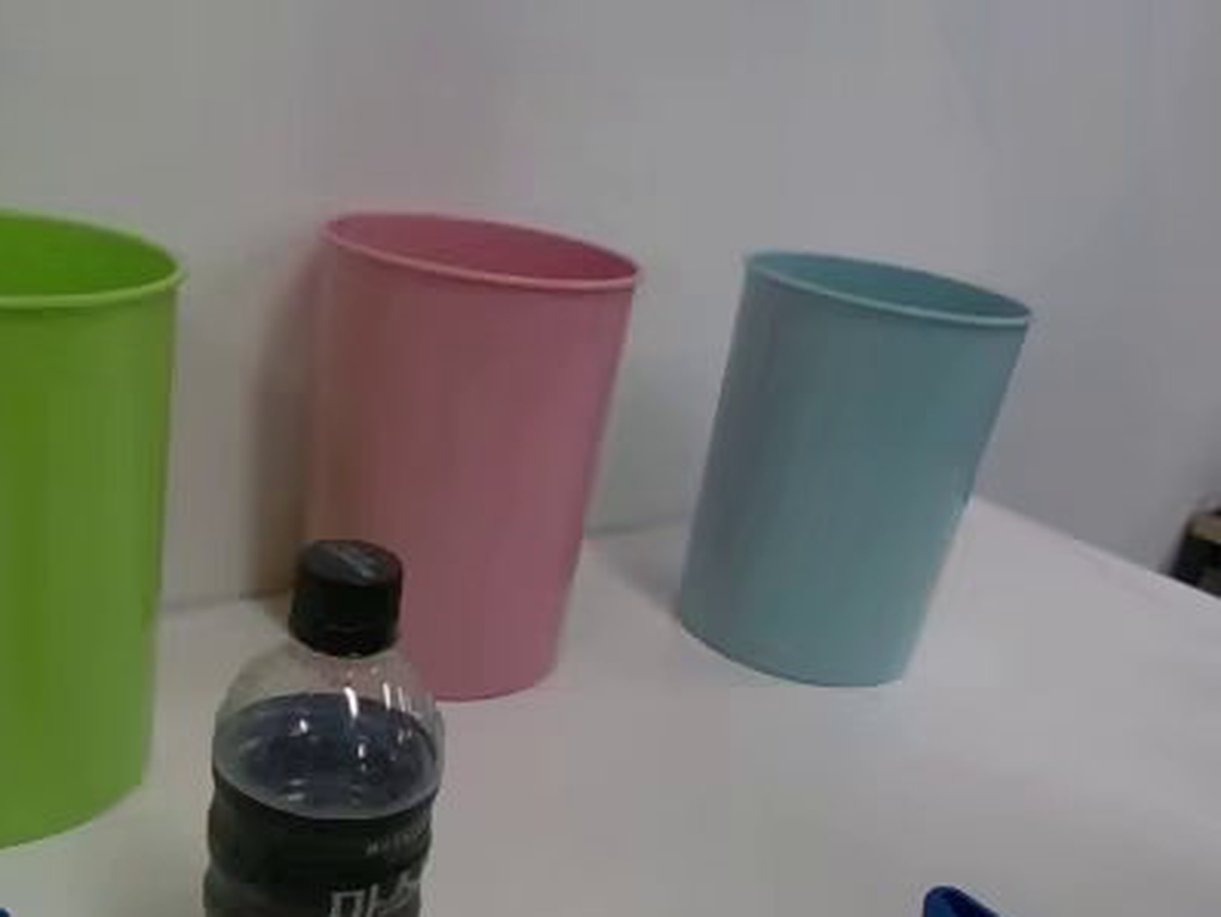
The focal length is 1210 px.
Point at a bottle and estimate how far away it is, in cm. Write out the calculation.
Pixel: (323, 835)
Endpoints: (207, 819), (430, 835)
Span in the image = sqrt((430 - 207)**2 + (835 - 819)**2) = 224 px
Physical span ~ 6.5 cm
Distance from the camera = focal length * physical span / span in the image = 1210 * 6.5 / 224 = 35.1 cm
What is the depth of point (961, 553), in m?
0.947
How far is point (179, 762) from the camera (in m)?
0.555
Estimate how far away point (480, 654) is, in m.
0.627
